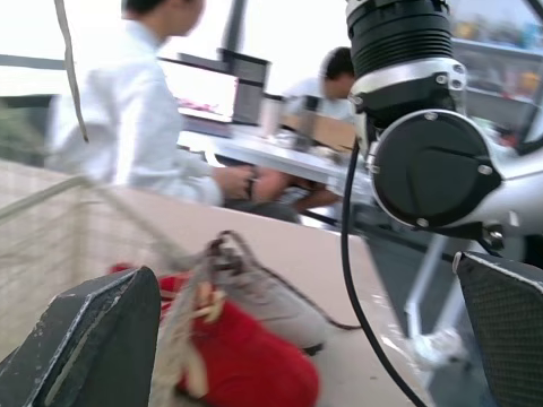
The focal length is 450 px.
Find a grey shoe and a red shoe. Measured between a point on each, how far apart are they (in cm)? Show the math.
Grey shoe: at (287, 313), depth ≈ 36.0 cm
Red shoe: at (244, 372), depth ≈ 29.1 cm
Offset in the image plane ≈ 4.2 cm
Depth offset = 36.0 - 29.1 = 6.9 cm
Distance = √(offset in the image plane² + depth offset²) = √(4.2² + 6.9²) = 8.1 cm
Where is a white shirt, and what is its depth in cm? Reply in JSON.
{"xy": [129, 106], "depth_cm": 99.6}
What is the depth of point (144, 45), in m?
1.053
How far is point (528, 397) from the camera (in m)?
0.074
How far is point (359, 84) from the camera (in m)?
0.269
